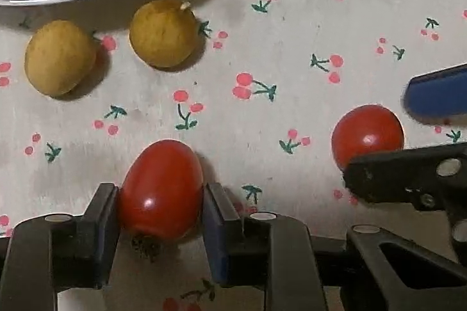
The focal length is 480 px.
Suppose the oval tomato at (159,196) and the yellowish fruit at (59,52) switched positions. On which side of the oval tomato at (159,196) would the yellowish fruit at (59,52) then be, right or left?
=> right
In a mirror-image copy of the picture, is the yellowish fruit at (59,52) farther left than the oval tomato at (159,196)?
=> no
In a top-to-bottom list of what's in the photo, would the yellowish fruit at (59,52) be placed ahead of the oval tomato at (159,196)?
=> yes
